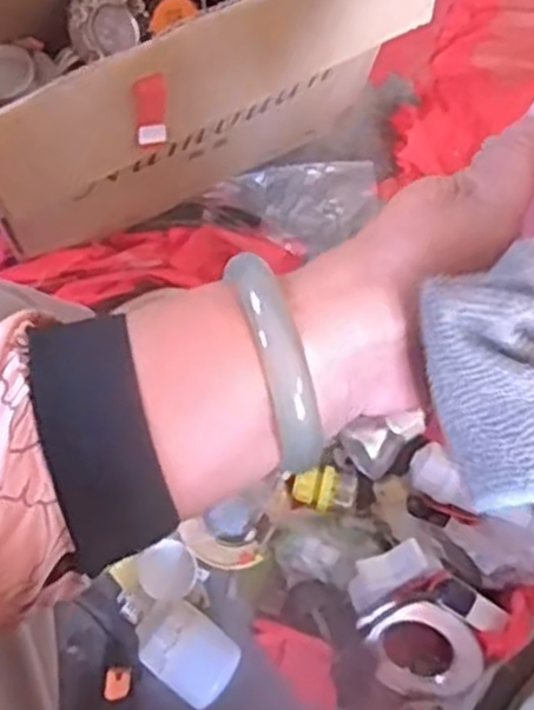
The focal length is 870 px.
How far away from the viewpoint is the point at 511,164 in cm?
29.9

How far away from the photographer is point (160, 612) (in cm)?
73.9

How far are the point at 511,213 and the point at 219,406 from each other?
116mm

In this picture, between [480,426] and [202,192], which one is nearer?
[480,426]

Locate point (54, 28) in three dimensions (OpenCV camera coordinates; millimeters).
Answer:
(-192, -294, 750)

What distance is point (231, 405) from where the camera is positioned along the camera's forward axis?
10.85 inches

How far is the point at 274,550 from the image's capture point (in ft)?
2.534

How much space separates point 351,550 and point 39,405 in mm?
540

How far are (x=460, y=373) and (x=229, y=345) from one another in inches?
2.72

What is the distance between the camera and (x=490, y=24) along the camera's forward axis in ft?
2.951

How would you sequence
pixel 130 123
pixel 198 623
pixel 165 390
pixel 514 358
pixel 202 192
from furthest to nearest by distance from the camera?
pixel 202 192 → pixel 198 623 → pixel 130 123 → pixel 165 390 → pixel 514 358

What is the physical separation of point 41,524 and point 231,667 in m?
0.501

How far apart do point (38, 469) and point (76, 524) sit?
2.2cm

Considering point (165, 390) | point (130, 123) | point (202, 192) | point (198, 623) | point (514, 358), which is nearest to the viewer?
point (514, 358)

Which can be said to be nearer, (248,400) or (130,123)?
(248,400)

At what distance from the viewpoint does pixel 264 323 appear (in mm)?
280

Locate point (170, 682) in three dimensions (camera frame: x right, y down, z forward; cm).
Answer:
(-7.7, 25.4, 71.7)

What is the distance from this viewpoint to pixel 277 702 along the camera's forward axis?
77.4 centimetres

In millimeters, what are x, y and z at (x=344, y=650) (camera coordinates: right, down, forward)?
(63, 243, 771)

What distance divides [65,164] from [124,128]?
0.152 feet

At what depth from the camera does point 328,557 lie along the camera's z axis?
75.8 centimetres

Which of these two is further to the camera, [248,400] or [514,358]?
[248,400]

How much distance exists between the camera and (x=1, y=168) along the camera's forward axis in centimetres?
53.8
